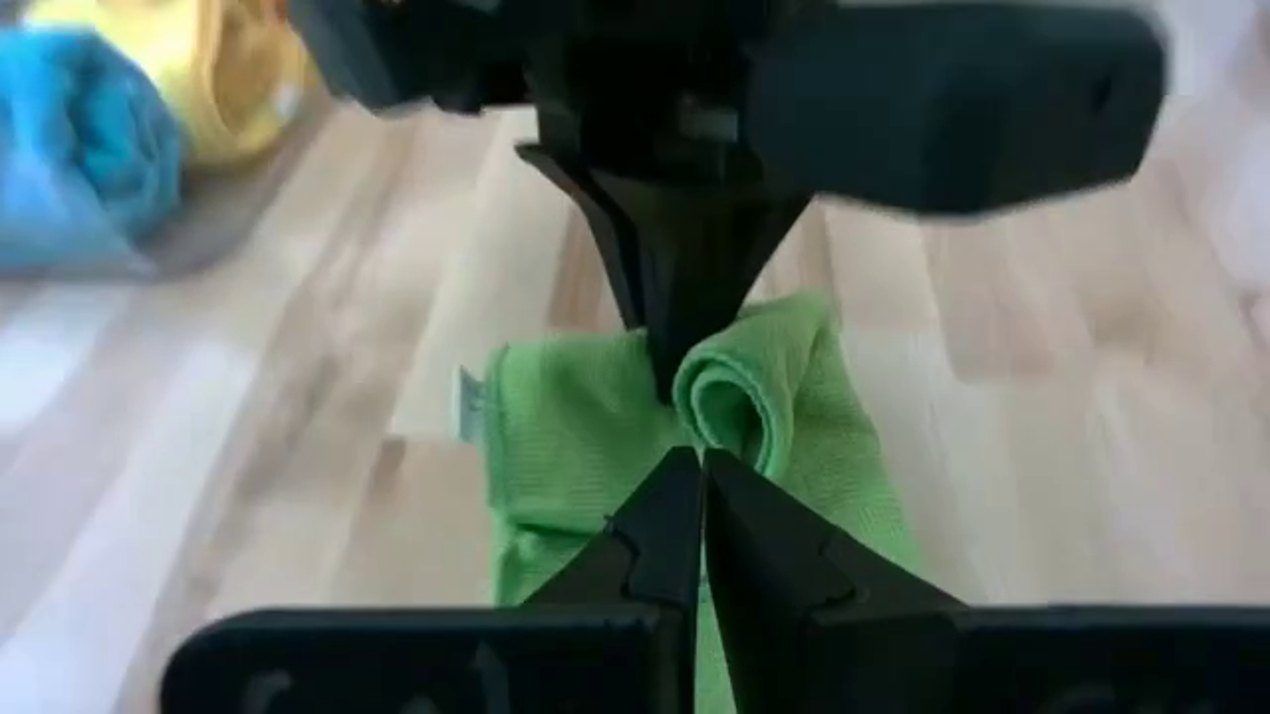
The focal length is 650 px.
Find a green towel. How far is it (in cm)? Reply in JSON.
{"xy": [584, 429], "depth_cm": 17.1}
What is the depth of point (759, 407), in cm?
15.5
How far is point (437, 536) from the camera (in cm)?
18.1
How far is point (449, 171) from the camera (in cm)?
28.5
